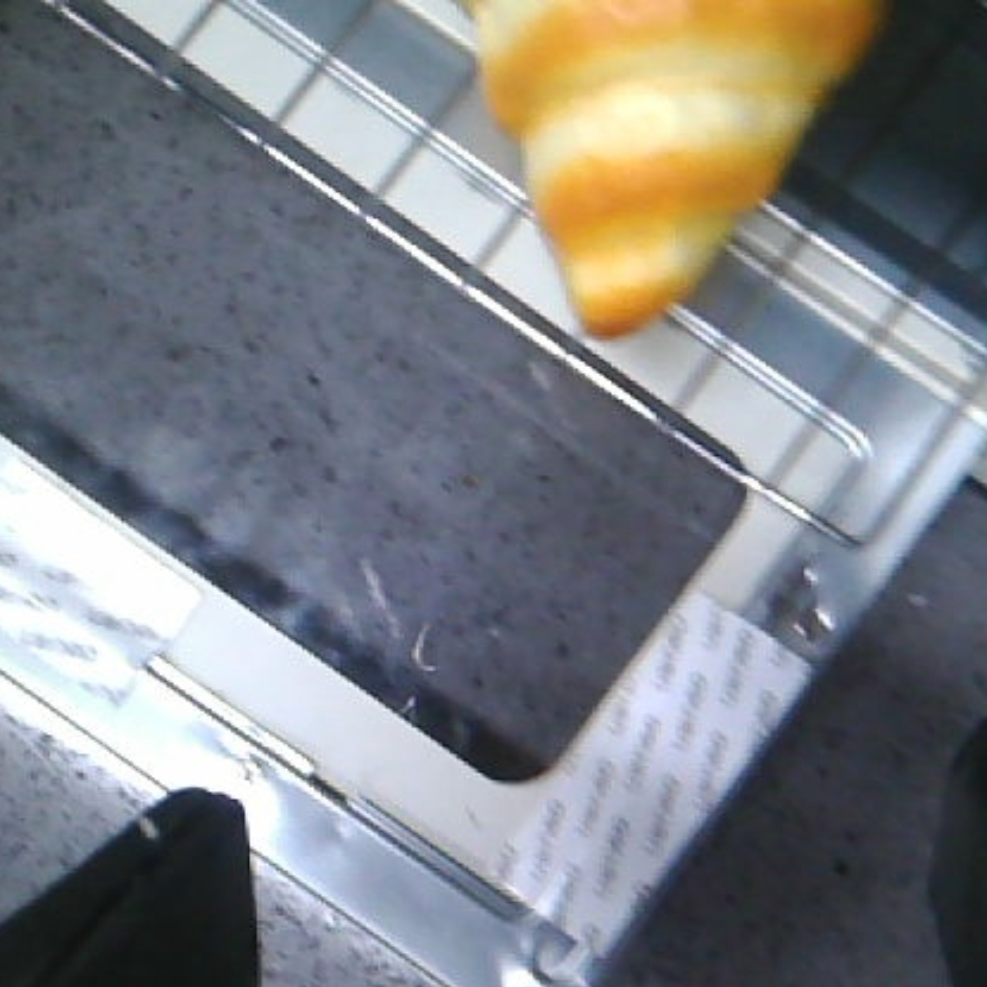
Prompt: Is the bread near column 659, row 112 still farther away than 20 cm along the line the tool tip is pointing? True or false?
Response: False.

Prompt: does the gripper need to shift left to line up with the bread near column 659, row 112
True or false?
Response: False.

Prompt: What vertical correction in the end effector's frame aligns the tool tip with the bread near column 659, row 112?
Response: Up 6.9 cm.

